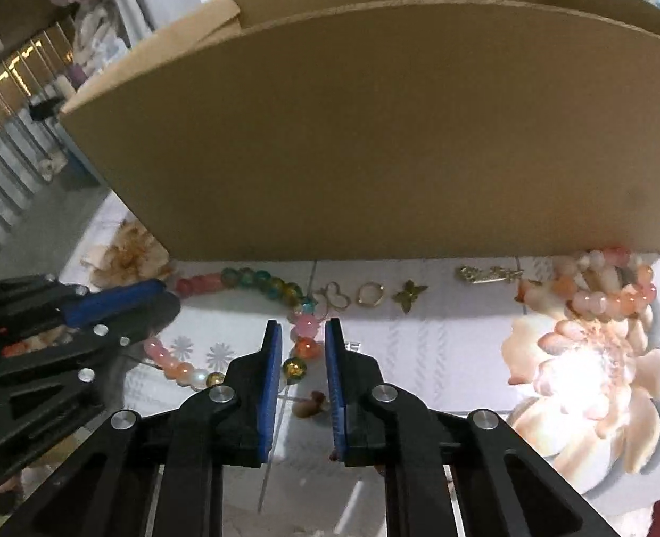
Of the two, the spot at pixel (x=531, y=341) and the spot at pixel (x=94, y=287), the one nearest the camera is the spot at pixel (x=531, y=341).
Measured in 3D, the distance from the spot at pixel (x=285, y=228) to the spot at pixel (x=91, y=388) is 10.5 cm.
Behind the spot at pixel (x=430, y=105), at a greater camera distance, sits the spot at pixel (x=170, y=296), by 8.0 cm.
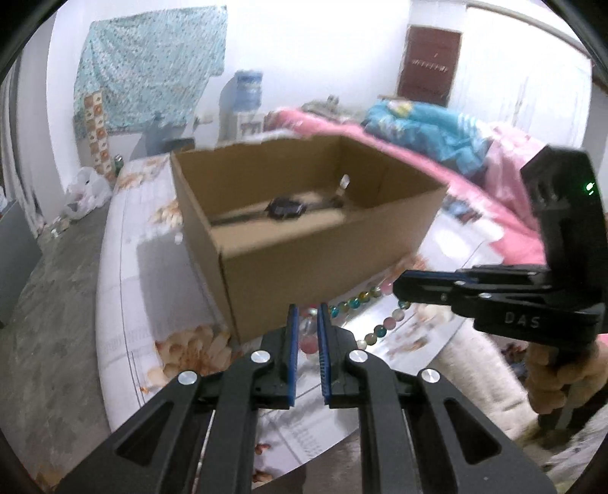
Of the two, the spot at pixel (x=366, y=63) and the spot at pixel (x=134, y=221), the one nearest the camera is the spot at pixel (x=134, y=221).
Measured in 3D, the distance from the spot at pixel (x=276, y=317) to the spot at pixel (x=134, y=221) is 29.6 cm.
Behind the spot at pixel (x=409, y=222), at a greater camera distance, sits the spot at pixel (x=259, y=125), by 159.7 cm.
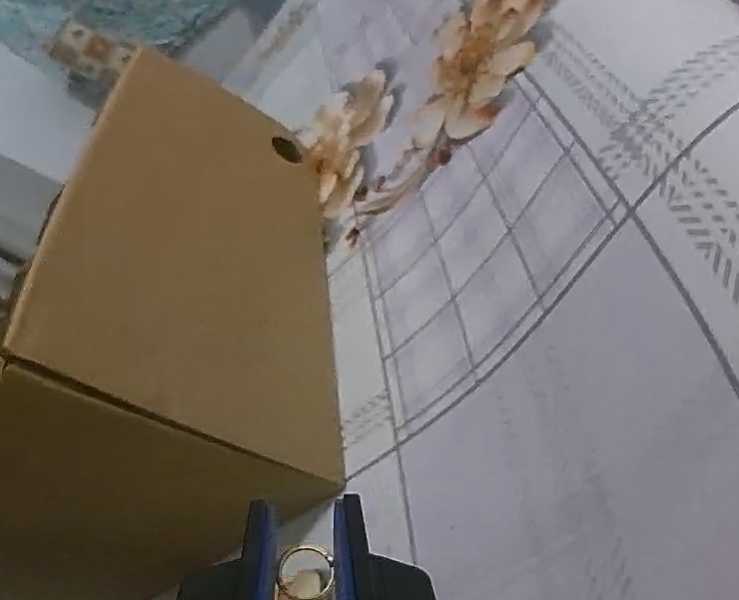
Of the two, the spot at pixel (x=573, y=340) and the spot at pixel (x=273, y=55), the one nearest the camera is the spot at pixel (x=573, y=340).
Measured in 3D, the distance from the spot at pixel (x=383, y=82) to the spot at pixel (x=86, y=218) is 18.5 cm.
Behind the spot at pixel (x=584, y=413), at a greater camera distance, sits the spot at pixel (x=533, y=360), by 2.2 cm.
